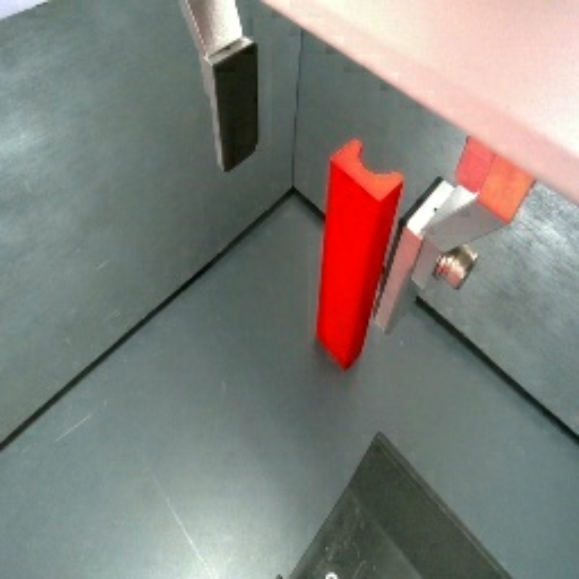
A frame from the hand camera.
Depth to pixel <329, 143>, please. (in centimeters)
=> 39.1
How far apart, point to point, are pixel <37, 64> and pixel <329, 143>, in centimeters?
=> 27.2
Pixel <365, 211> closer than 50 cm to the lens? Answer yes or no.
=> yes
